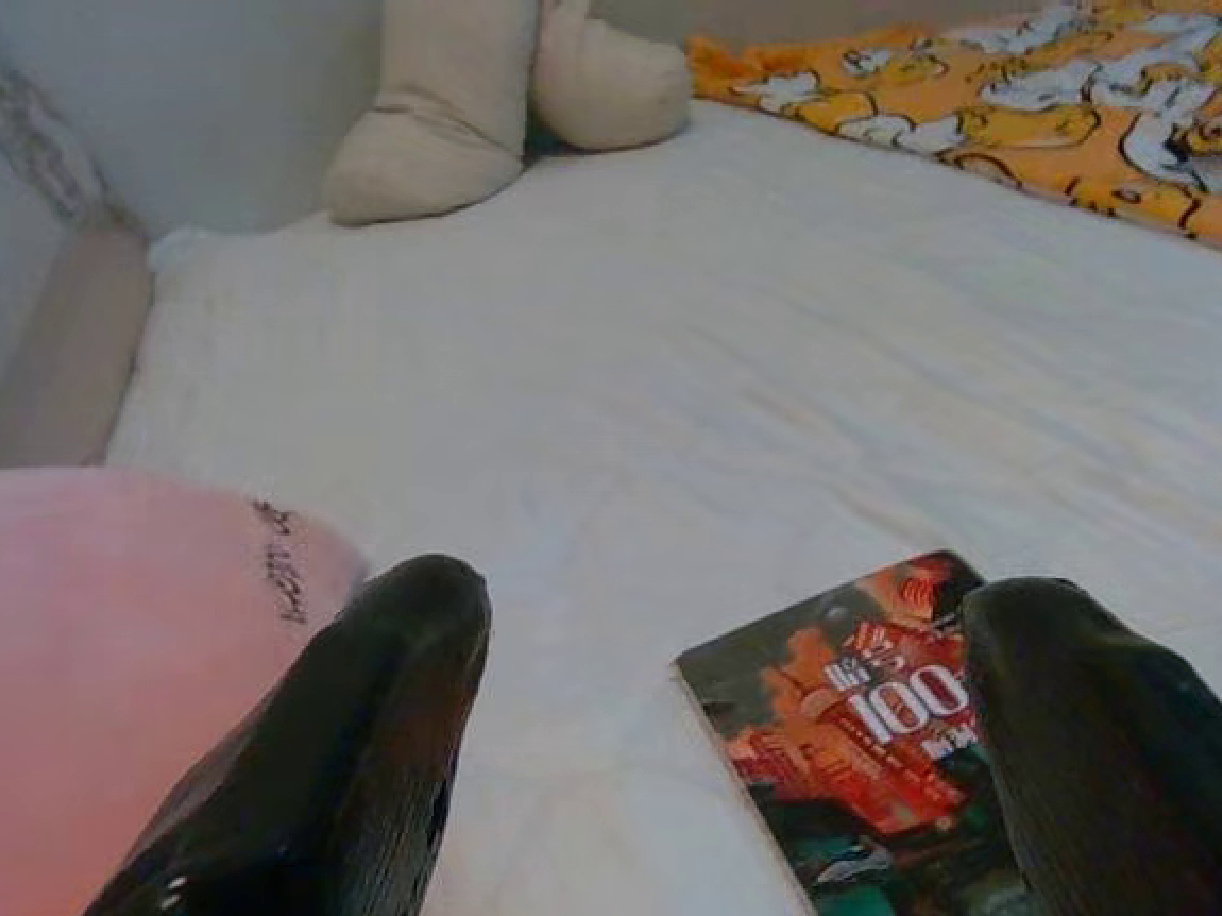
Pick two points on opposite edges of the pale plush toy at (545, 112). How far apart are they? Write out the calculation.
Physical span ≈ 36.3 cm
Edge pixels: (368, 112), (685, 112)
Span in the image = 685 − 368 = 317 px
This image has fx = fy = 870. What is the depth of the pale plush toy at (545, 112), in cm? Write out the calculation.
Distance = focal length × physical span / span in the image = 870 × 36.3 / 317 = 99.6 cm
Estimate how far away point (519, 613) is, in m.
0.426
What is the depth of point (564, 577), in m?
0.443
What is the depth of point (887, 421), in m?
0.512
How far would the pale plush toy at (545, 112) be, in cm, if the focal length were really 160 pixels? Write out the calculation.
Distance = focal length × physical span / span in the image = 160 × 36.3 / 317 = 18.3 cm
